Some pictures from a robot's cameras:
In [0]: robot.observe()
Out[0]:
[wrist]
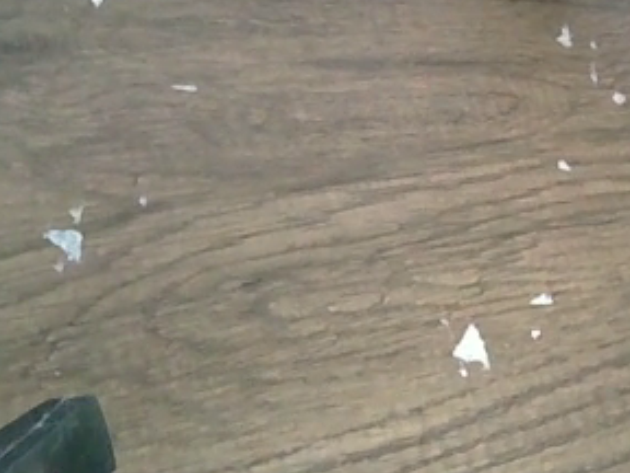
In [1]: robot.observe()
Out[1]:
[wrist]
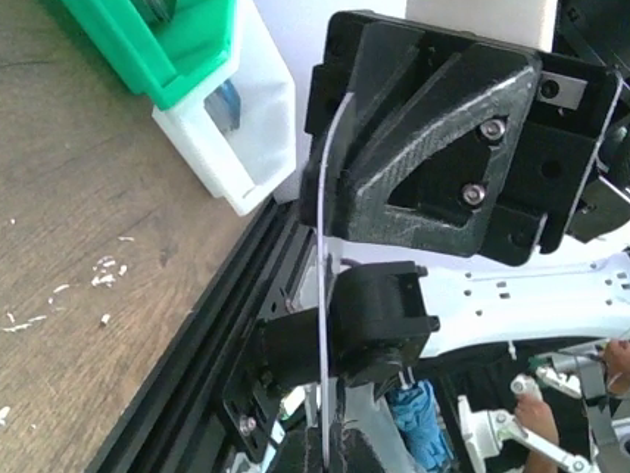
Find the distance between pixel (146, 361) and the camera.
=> 36.3 cm
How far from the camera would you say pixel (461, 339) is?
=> 44.1 cm
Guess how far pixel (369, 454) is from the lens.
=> 8.0 cm
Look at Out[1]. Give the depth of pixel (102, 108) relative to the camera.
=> 40.6 cm
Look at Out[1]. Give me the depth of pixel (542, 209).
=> 19.5 cm
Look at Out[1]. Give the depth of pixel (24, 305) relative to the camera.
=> 28.5 cm
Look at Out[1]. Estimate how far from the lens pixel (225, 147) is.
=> 47.8 cm
